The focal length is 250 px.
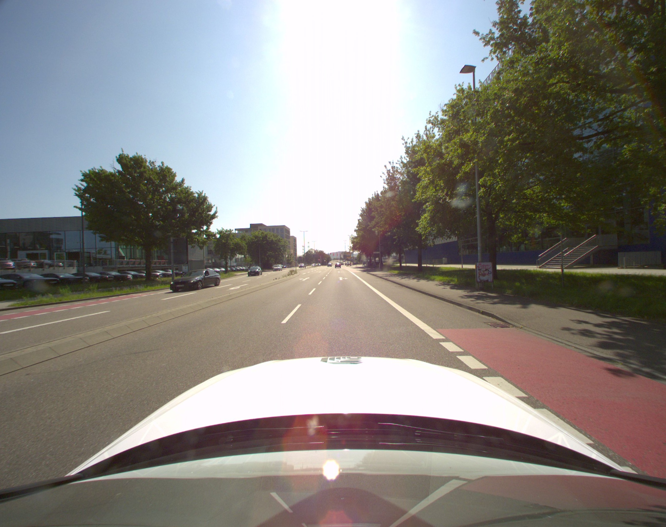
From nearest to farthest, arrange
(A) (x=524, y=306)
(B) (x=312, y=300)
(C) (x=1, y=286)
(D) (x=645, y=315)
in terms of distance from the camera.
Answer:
(D) (x=645, y=315) → (A) (x=524, y=306) → (B) (x=312, y=300) → (C) (x=1, y=286)

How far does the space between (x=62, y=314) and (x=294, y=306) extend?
29.9 ft

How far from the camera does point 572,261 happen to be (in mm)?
22029

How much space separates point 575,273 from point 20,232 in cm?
7962

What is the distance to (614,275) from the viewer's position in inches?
549

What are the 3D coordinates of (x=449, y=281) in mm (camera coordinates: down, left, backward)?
(1192, -6948, -15546)

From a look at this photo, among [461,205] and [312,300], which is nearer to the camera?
[312,300]

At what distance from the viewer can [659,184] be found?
8.16 metres

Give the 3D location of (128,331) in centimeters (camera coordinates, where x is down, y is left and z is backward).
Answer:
(158, 479, -571)

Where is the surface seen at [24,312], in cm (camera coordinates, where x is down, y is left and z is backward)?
(223, 1423, -1131)

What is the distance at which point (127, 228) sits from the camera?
23013 mm

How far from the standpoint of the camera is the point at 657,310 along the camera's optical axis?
17.7 feet

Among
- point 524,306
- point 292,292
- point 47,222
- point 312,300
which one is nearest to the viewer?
point 524,306

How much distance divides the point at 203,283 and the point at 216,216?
16319 mm

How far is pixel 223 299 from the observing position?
34.4 feet

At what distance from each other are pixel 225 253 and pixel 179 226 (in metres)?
22.8

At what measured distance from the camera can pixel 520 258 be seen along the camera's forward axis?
33.7 m

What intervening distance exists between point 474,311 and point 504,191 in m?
4.76

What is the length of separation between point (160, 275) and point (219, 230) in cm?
1659

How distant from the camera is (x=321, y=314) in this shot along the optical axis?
757cm

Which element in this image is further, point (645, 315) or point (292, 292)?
point (292, 292)

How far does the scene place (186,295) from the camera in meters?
14.1
